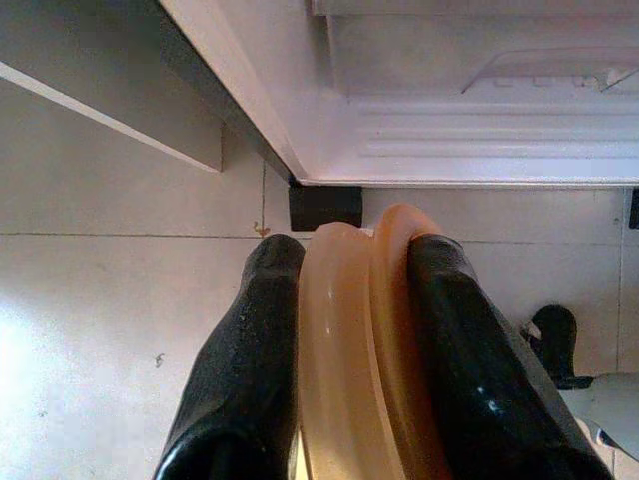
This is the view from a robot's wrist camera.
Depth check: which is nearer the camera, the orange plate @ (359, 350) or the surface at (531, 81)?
the orange plate @ (359, 350)
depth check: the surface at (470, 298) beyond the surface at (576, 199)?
no
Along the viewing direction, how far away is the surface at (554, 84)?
roughly 53.6 cm
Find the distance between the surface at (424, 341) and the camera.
roughly 7.1 cm
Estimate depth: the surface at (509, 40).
roughly 44.3 cm
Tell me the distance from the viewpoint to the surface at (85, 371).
roughly 67.2 cm
